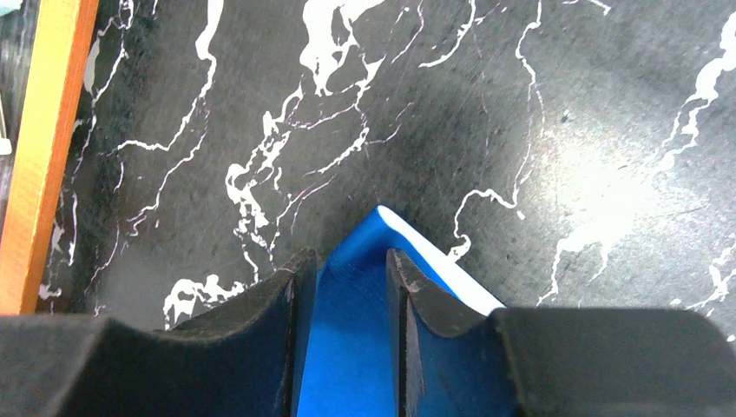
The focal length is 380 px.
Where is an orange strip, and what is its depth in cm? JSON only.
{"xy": [65, 26], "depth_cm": 15.7}
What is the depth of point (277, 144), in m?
0.163
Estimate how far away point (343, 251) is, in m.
0.157
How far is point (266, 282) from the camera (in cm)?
10.5
